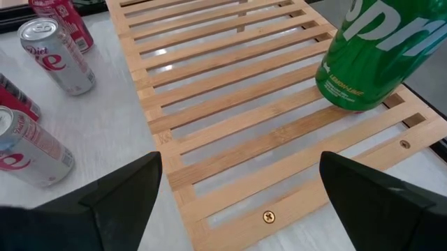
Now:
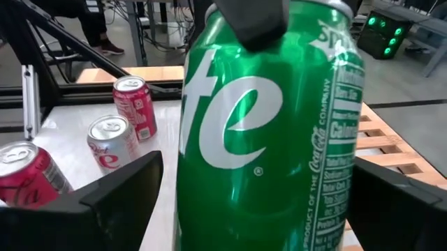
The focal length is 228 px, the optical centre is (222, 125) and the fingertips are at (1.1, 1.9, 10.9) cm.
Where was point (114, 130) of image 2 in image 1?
[46, 30]
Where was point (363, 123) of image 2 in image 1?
out of view
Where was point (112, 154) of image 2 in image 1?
[54, 53]
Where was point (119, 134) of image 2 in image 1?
[52, 32]
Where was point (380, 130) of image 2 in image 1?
out of view
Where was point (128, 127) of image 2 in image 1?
[58, 27]
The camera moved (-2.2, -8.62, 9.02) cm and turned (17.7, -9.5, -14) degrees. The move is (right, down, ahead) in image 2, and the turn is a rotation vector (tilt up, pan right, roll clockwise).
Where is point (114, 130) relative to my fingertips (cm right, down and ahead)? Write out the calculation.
Match in image 1: (46, 30)
Lens distortion: small
Corrected for the turn = (46, 30) rotated by (-17.7, 9.5, 14) degrees = (127, 82)
Shift in y = 82 - 130 = -48 px
Pixels from centre = 82 - 125 = -43 px
Depth = (focal length * move down - pixels from centre * move ahead) / shift = (228 * (-8.62) - (-43) * 9.02) / (-48) = (-1965.36 - (-387.86)) / (-48) = -1577.5 / (-48) = 32.9 cm
Right of the camera = (x - centre x) * depth / focal length = (114 - 222) * 32.9 / 228 = -15.6 cm
Down from the camera = (y - centre y) * depth / focal length = (130 - 125) * 32.9 / 228 = 0.7 cm
From the fingertips = (right, down, depth) - fingertips = (-15.6, 0.7, 32.9) - (1.1, 1.9, 10.9) = (-16.7, -1.2, 22.0) cm
Between the fingers? no
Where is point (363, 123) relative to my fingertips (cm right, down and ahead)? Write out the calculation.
Match in image 1: out of view, so can't triangulate
Depth: about 29.3 cm
Right of the camera = (x - centre x) * depth / focal length = (363 - 222) * 29.3 / 228 = 18.1 cm
Down from the camera = (y - centre y) * depth / focal length = (123 - 125) * 29.3 / 228 = -0.3 cm
From the fingertips = (right, down, depth) - fingertips = (18.1, -0.3, 29.3) - (1.1, 1.9, 10.9) = (17.0, -2.2, 18.4) cm
Between the fingers? no
